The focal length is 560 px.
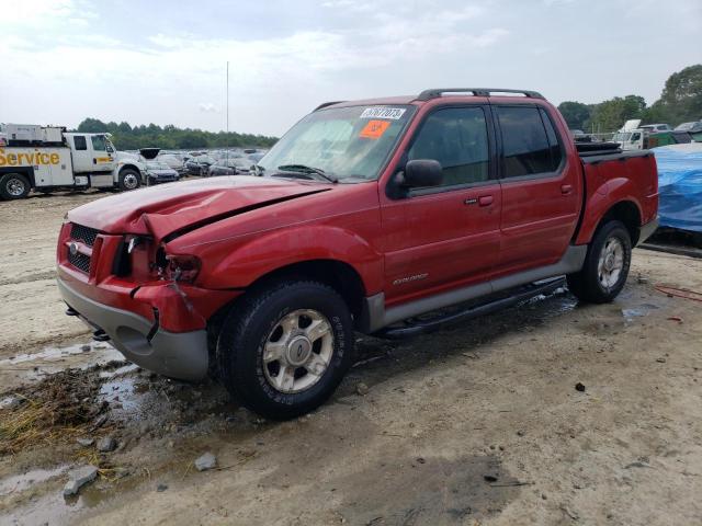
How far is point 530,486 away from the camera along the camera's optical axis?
107 inches

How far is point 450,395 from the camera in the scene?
3713 millimetres

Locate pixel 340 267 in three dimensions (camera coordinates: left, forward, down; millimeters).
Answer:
(66, 3562, 31)

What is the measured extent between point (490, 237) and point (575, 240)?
1.25 m

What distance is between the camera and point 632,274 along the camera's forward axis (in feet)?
22.3

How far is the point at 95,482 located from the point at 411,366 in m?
2.24

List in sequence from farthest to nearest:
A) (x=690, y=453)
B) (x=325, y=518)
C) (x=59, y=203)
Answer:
(x=59, y=203) → (x=690, y=453) → (x=325, y=518)

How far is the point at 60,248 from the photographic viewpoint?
375cm

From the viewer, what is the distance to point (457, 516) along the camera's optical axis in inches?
99.1

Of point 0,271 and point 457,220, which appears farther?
point 0,271

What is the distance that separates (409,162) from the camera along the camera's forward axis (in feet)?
11.8

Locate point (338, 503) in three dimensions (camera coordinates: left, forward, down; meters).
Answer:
(0.06, 2.63, 1.12)

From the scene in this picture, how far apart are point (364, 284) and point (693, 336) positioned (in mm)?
2971

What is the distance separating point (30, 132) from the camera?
19516 millimetres

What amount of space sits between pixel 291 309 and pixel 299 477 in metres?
0.90

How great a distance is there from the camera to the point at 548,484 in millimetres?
2729

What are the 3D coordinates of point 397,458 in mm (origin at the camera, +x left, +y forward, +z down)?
(-246, 2980, 1034)

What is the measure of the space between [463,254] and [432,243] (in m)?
0.35

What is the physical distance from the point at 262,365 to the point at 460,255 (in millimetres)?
1701

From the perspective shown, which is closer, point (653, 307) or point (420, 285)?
point (420, 285)

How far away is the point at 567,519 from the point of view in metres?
2.49

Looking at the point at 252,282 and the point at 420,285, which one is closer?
the point at 252,282

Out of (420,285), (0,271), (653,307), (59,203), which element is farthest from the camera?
(59,203)
